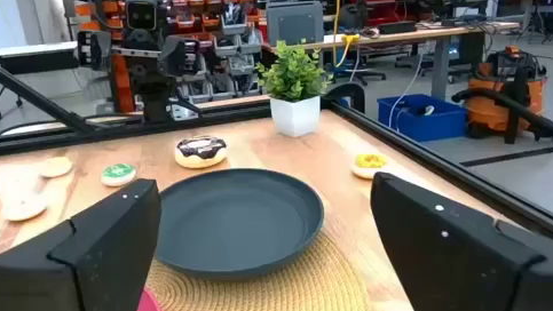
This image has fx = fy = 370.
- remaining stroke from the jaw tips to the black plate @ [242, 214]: 26.2cm
